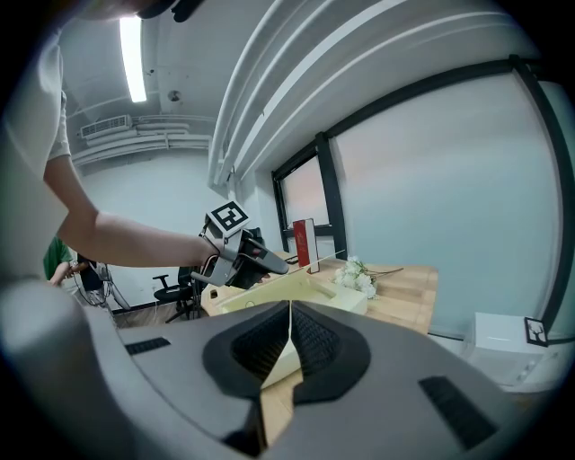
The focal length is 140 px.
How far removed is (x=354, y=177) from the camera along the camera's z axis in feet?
3.277

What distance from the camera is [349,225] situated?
1115mm

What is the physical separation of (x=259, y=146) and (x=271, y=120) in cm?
43.8

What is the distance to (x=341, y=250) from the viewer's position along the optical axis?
1123mm

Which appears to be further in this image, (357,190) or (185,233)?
(185,233)

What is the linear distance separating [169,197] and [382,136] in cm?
298.4

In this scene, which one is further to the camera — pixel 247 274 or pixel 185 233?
pixel 185 233

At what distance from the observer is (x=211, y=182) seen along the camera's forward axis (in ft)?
7.009

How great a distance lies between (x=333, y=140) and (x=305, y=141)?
27.5 cm

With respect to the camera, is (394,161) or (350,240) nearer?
(394,161)

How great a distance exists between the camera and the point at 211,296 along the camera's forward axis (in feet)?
1.786

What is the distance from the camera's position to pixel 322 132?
3.427 feet

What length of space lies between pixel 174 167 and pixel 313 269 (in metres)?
2.884

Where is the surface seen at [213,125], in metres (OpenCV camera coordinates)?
(-1.436, -2.030, 1.966)

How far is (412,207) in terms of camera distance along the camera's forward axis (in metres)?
0.691

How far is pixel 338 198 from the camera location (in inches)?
43.89

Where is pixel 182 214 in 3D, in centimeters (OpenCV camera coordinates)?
(-185.7, -32.4, 199.9)
